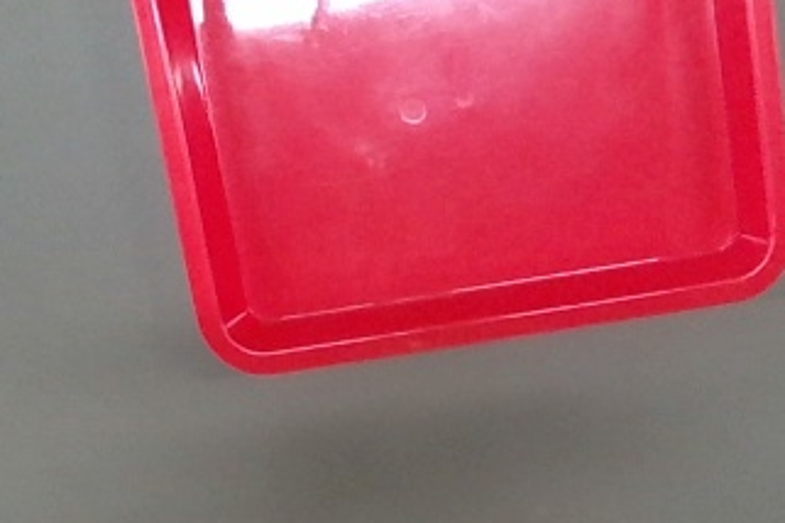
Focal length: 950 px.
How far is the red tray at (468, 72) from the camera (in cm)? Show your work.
Real size ~ 32.7 cm
Edge pixels: (163, 140), (773, 39)
Size in pixels = sqrt((773 - 163)**2 + (140 - 39)**2) = 618 px
Distance = focal length * real size / size in pixels = 950 * 32.7 / 618 = 50.3 cm
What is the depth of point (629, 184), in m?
0.535
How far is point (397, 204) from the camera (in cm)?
53.8
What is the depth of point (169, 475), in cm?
56.9
